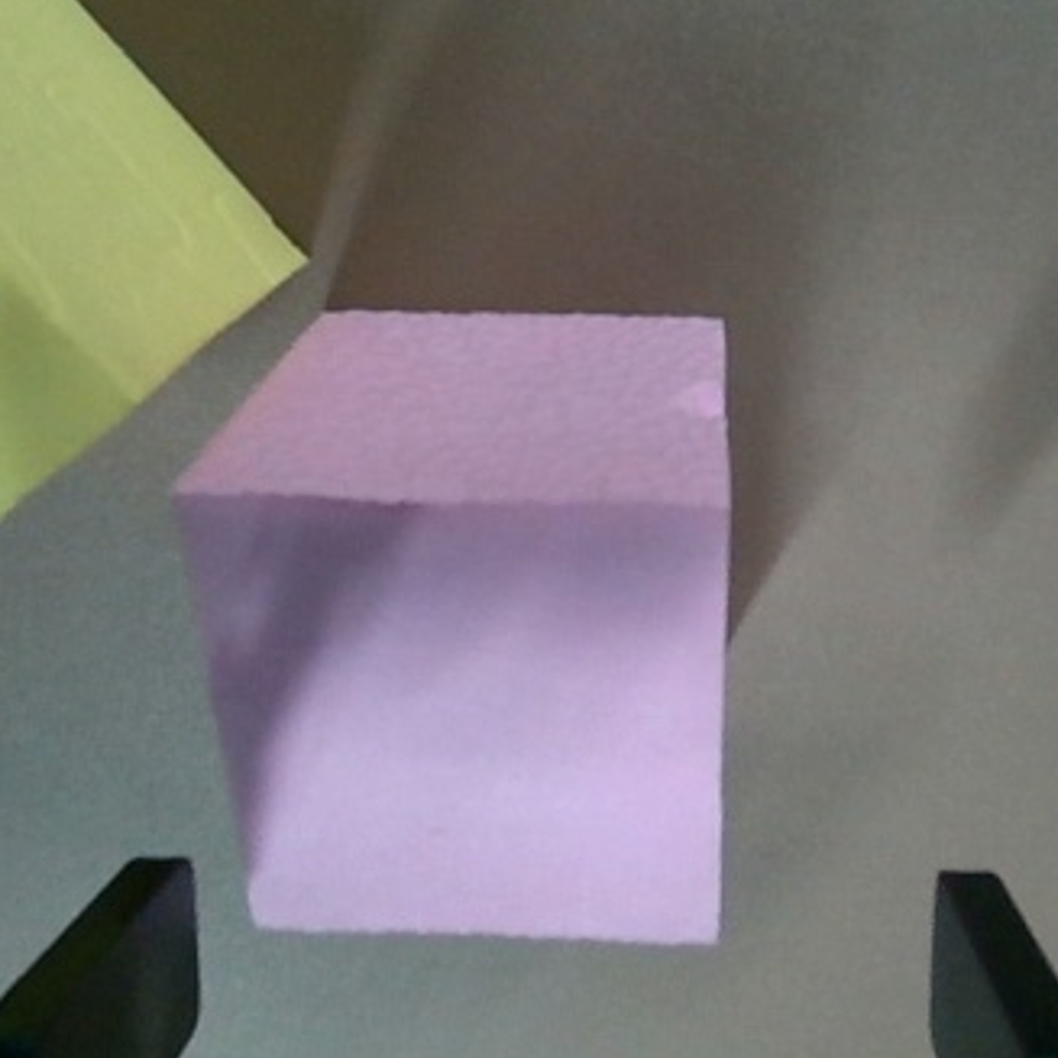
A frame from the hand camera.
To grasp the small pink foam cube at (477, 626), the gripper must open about six centimetres.
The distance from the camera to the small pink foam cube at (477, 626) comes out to thirteen centimetres.
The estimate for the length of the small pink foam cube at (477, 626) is eight centimetres.
